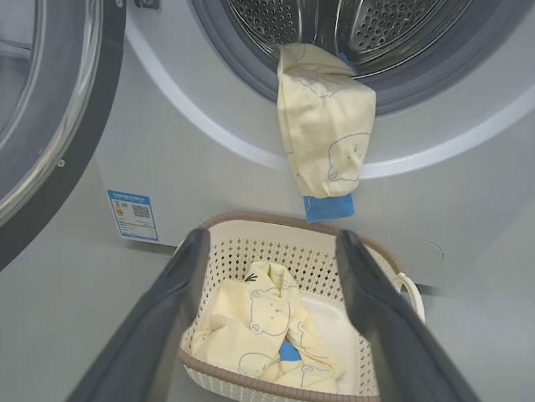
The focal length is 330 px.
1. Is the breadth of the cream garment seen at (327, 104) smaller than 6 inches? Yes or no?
Yes
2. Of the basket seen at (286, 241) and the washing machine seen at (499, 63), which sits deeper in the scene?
The basket
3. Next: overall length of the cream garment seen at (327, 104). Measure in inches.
Approximately 7.0 inches
